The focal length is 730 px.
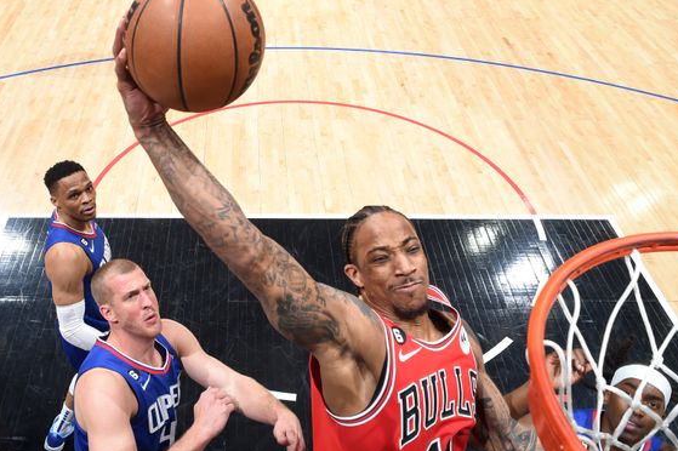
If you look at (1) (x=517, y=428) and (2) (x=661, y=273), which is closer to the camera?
(1) (x=517, y=428)

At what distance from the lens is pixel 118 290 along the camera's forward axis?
2.89 m

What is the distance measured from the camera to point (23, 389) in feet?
14.1

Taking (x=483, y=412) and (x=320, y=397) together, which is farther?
(x=483, y=412)

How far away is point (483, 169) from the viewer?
6.58m

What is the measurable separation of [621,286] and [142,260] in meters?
3.44

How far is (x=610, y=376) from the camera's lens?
397 centimetres

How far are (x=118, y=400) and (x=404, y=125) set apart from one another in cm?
490

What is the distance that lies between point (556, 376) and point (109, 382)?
5.87ft

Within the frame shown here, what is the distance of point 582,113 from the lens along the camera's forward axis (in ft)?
24.5

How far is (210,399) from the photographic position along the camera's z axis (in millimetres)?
2590

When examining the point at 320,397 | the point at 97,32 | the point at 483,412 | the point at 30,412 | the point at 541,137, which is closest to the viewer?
the point at 320,397

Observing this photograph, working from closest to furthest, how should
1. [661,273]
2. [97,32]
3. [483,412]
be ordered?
[483,412], [661,273], [97,32]

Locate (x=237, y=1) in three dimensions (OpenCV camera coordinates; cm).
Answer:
(-32, -71, 226)

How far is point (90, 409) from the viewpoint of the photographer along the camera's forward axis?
2636 millimetres

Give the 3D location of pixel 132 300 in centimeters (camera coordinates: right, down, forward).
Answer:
(-82, 30, 286)

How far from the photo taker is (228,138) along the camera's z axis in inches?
266

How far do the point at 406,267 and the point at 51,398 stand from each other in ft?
9.73

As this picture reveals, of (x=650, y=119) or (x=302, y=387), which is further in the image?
(x=650, y=119)

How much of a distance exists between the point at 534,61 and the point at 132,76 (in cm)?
718

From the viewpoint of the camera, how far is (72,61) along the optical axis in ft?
25.8

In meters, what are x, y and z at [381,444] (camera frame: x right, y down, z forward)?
(0.12, 0.62, 2.09)

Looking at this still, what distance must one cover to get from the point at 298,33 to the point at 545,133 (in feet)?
10.5
